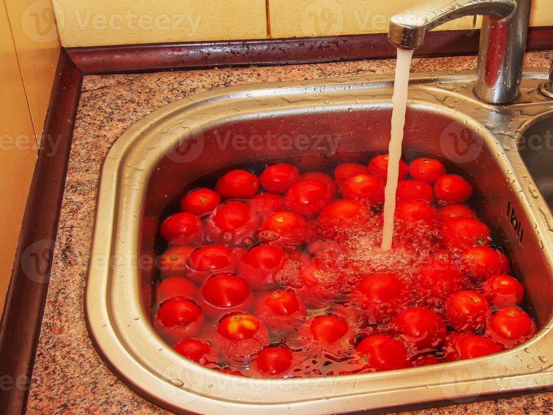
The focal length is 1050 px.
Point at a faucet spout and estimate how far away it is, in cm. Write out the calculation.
Position in the image: (443, 13)
Opposite edges: (387, 32), (512, 1)
Size in pixels = √((512 - 387)² + (32 - 1)²) = 129 px
Real size ≈ 12.6 cm
Depth = focal length × real size / size in pixels = 1050 × 12.6 / 129 = 102.6 cm
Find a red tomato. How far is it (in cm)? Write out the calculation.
Position in the image: (468, 346)
Opposite edges: (444, 347), (499, 345)
Size in pixels = √((499 - 444)² + (347 - 345)²) = 55 px
Real size ≈ 5.2 cm
Depth = focal length × real size / size in pixels = 1050 × 5.2 / 55 = 99.3 cm
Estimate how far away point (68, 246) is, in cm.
101.0
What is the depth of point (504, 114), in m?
1.201
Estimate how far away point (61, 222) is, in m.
1.035
